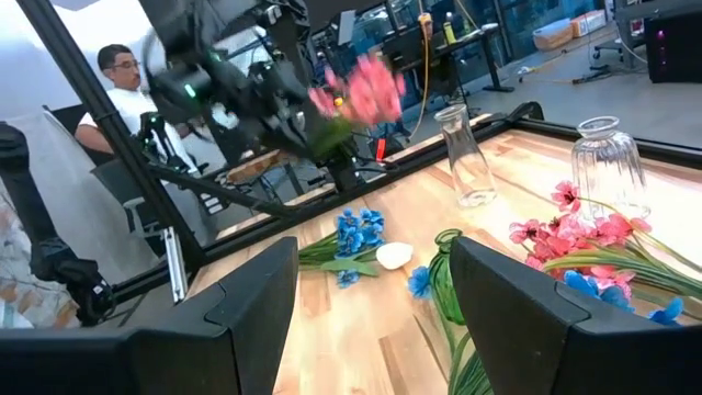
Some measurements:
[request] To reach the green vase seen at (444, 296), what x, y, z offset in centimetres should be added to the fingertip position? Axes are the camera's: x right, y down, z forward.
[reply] 7.3, 7.2, 20.4
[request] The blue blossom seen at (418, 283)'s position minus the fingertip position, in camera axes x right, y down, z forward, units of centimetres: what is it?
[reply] 5.9, 7.1, 24.7
